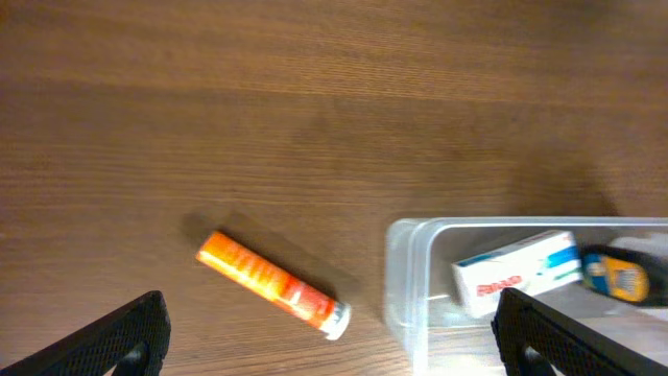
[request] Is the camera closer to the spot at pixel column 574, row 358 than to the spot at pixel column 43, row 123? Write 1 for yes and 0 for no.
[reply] 1
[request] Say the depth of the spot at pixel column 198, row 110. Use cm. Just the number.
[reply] 30.6
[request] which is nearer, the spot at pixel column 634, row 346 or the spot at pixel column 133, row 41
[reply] spot at pixel column 133, row 41
